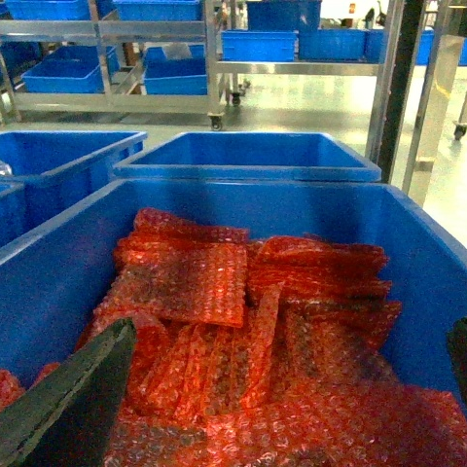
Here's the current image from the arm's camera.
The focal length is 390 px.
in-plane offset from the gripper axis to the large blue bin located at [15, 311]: left 7 inches; down 5 inches
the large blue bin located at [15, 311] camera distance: 11 inches
